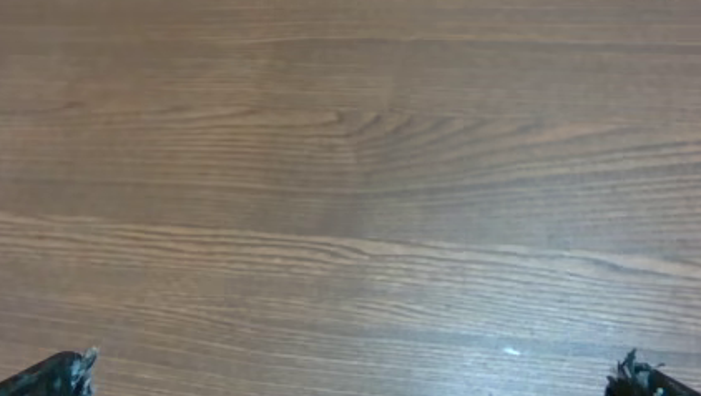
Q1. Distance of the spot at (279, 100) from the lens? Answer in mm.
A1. 514 mm.

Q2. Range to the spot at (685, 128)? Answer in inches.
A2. 18 in.

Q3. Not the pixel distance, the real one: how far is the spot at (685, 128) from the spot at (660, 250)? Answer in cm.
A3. 12 cm.

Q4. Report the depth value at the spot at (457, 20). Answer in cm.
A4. 54 cm.

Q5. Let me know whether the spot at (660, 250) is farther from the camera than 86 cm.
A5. No.

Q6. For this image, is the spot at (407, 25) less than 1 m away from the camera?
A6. Yes.

